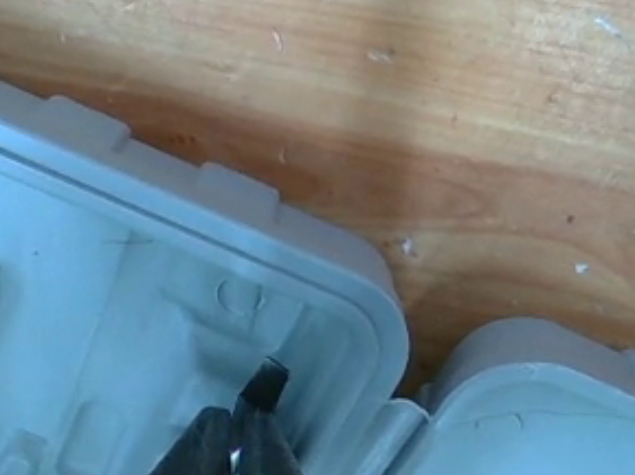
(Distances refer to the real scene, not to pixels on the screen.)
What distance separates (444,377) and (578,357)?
2.3 cm

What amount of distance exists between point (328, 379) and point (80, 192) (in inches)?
2.06

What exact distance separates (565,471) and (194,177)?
88 millimetres

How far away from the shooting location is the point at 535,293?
0.494ft

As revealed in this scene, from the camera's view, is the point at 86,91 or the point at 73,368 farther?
the point at 73,368

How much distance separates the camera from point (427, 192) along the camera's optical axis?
0.470ft

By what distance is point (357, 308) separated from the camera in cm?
12.9

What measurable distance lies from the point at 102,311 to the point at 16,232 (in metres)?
0.021

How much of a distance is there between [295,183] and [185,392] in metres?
0.047

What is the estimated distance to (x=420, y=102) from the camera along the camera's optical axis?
13.6cm

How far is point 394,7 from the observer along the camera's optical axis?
13.0 cm

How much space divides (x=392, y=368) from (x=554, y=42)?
0.178 feet

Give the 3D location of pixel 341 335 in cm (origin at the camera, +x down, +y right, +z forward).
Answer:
(1.6, 0.4, 14.1)

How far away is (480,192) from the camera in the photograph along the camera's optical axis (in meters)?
0.142

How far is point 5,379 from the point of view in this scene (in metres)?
0.165

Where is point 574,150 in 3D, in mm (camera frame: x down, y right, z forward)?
(-13, 40, 138)

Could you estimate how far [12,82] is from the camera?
0.463 feet

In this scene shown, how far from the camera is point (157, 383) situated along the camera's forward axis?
0.161m

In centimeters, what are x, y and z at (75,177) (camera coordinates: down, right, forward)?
(-0.8, -3.4, 12.1)
